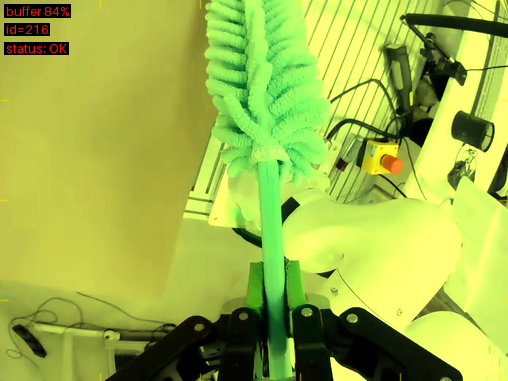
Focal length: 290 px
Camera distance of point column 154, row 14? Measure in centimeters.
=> 26.1 cm
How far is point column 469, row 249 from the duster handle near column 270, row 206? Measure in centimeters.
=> 70.4 cm
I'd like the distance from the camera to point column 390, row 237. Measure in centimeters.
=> 28.2 cm
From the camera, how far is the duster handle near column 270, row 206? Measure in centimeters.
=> 12.9 cm
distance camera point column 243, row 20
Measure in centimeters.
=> 13.6 cm
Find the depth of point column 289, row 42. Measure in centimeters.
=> 13.6 cm
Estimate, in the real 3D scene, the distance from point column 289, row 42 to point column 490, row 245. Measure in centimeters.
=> 67.7 cm
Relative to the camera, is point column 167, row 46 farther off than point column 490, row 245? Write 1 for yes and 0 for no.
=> 0
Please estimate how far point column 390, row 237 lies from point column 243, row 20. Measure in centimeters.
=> 25.1 cm
